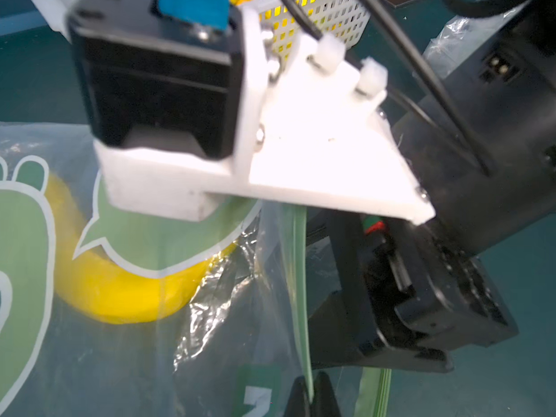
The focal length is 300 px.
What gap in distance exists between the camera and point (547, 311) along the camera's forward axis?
20.2cm

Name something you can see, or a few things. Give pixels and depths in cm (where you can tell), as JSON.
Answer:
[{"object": "bag", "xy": [24, 335], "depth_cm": 19.3}, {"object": "banana", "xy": [118, 294]}]

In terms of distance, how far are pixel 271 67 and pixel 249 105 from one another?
1.2cm

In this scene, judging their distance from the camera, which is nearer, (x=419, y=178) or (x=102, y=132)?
(x=102, y=132)

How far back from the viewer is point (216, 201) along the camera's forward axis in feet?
0.265

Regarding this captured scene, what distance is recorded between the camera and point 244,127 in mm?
65

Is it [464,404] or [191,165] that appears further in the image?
[464,404]

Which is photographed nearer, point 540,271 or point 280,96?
point 280,96

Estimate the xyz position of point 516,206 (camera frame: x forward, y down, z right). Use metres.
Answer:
(0.083, -0.001, 0.072)

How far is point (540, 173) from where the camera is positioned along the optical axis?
77 millimetres

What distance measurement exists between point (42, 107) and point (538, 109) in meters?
0.413

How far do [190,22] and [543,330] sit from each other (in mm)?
272

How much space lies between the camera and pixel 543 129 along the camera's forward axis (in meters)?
0.075

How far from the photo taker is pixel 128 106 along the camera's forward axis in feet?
0.210

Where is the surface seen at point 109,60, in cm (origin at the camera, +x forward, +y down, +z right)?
(5.9, -2.6, -3.0)

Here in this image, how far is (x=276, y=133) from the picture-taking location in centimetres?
7.6

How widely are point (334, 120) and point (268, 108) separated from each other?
0.064ft

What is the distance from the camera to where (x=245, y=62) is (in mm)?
60
